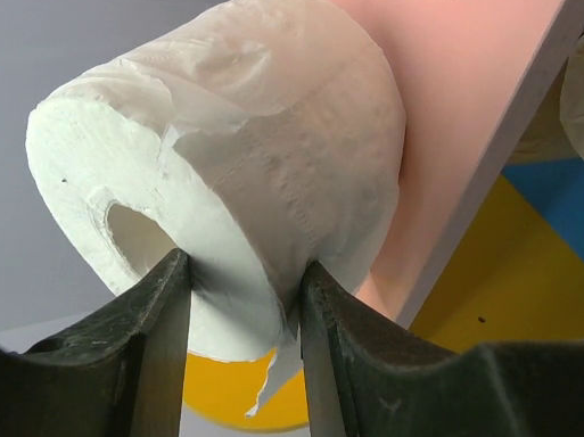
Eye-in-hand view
Longest side of the cream-wrapped roll at column 238, row 140 — how long?
about 133 mm
How much jaw opening does the cream-wrapped roll at column 238, row 140 require?
about 77 mm
